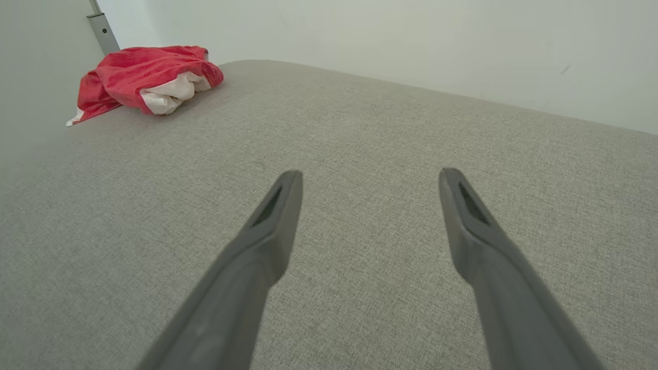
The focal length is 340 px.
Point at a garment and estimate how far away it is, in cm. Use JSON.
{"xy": [141, 80], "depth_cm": 38.4}
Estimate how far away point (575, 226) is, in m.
0.239
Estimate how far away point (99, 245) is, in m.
0.259
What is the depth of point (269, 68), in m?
0.564
